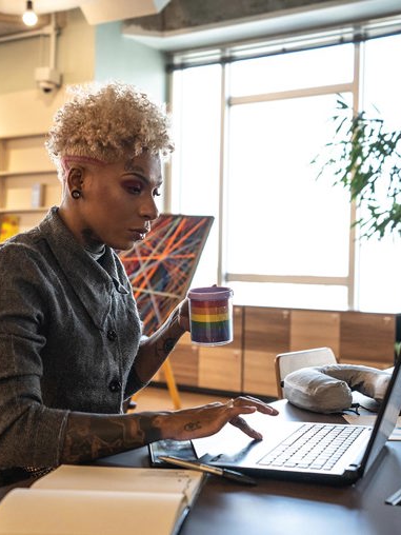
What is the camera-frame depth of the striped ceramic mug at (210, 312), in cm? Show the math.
Opposite edges: (211, 286), (211, 346)
Physical size across the view ≈ 12.3 cm
Size in pixels = 346 - 286 = 60 px
Focal length ≈ 680 px
Distance = focal length * physical size / size in pixels = 680 * 12.3 / 60 = 139.4 cm
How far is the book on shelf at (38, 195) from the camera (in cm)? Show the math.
Opposite edges: (37, 183), (37, 208)
Physical size across the view ≈ 24.0 cm
Size in pixels = 208 - 183 = 25 px
Distance = focal length * physical size / size in pixels = 680 * 24.0 / 25 = 652.8 cm
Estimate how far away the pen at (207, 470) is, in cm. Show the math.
Opposite edges: (158, 456), (255, 481)
Physical size across the view ≈ 15.2 cm
Size in pixels = sqrt((255 - 158)^2 + (481 - 456)^2) = 100 px
Distance = focal length * physical size / size in pixels = 680 * 15.2 / 100 = 103.4 cm
